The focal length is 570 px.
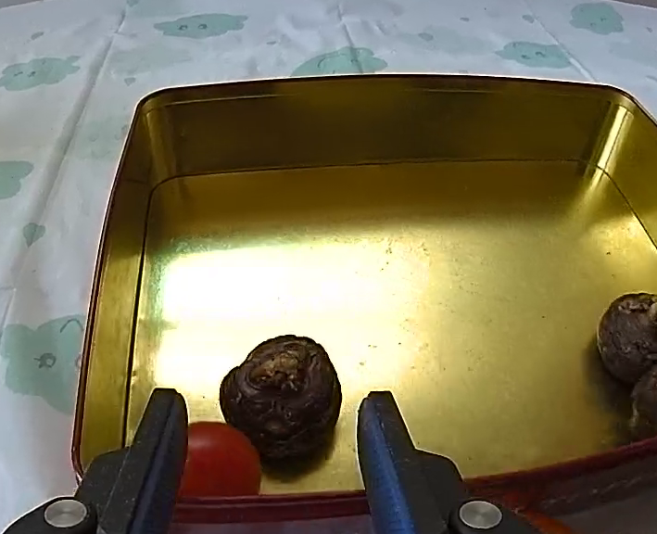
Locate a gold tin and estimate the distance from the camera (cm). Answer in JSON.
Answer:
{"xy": [360, 82], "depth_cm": 23.9}

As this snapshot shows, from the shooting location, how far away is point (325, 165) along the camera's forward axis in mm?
268

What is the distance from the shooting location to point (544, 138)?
27.1cm

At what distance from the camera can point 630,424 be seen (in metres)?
0.185

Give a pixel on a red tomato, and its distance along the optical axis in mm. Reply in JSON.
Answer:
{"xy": [221, 460], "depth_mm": 142}

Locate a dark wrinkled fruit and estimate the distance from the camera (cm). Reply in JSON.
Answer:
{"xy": [281, 395], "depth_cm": 16.3}

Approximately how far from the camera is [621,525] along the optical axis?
15.8 centimetres

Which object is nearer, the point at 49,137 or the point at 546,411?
the point at 546,411

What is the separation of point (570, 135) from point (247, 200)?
0.167 meters

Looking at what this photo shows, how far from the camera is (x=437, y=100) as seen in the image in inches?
9.83

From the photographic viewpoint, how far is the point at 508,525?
0.077 metres

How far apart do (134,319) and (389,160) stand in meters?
0.141

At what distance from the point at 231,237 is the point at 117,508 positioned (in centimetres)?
17.0

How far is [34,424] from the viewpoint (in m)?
0.172

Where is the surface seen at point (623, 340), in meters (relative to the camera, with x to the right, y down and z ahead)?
(0.109, 0.027, 0.188)

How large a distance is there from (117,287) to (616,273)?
0.208 metres

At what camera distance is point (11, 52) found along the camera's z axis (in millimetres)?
363

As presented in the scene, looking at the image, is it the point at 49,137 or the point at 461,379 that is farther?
the point at 49,137

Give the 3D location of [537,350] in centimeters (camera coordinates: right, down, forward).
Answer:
(8.1, 3.2, 20.6)

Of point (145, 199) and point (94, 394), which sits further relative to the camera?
point (145, 199)
